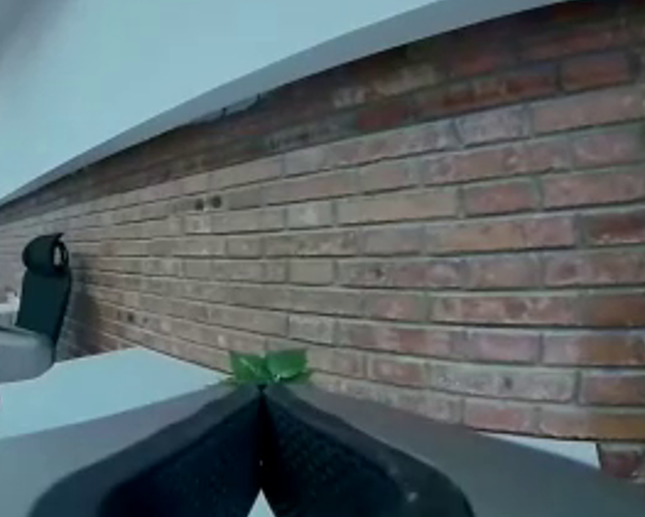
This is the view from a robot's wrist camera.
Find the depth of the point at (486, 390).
58.3 cm

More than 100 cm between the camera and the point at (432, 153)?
no

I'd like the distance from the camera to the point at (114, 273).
120.5 cm

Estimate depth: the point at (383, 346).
67.6 cm

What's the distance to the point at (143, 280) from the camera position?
109.3 cm

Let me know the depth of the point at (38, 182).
146.6 cm

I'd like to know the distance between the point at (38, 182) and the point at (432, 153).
179.2 cm

